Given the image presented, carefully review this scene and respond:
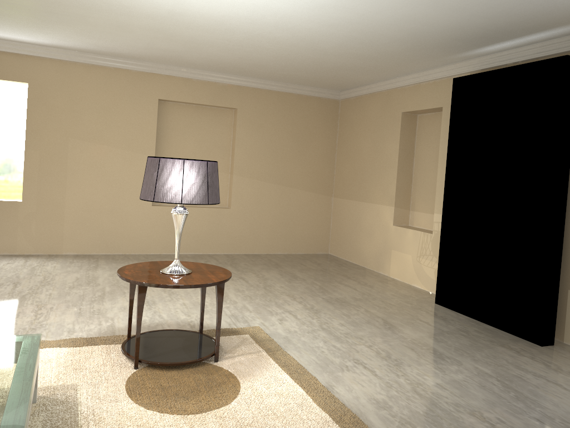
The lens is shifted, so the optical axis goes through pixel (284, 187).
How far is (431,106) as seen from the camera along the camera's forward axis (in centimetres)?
531

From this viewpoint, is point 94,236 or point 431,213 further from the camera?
point 94,236

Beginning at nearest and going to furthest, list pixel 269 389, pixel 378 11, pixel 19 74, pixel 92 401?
pixel 92 401 < pixel 269 389 < pixel 378 11 < pixel 19 74

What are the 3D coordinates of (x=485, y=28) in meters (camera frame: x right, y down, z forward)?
(1.54, -1.23, 3.79)

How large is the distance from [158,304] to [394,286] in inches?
101

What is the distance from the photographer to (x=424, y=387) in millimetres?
2785

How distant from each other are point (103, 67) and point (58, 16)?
5.01ft

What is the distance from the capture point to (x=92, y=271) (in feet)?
16.6

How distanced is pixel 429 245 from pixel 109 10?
3.80 m

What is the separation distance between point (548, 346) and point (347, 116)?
409 cm

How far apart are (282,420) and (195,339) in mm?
1012

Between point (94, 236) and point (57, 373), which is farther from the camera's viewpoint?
point (94, 236)

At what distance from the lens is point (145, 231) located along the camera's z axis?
6.16 metres

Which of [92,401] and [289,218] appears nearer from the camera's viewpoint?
[92,401]

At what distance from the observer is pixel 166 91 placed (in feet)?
20.2

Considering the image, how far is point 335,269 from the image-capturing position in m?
6.05

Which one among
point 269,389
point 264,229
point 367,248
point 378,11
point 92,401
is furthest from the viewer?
point 264,229

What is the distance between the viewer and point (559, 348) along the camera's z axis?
11.9 ft

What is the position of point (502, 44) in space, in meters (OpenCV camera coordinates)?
(1.85, -1.22, 4.19)

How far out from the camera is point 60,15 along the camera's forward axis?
14.1ft

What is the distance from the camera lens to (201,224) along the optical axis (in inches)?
253

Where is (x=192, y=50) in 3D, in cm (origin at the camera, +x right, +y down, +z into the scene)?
(-99, -146, 524)

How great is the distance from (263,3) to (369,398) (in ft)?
8.89
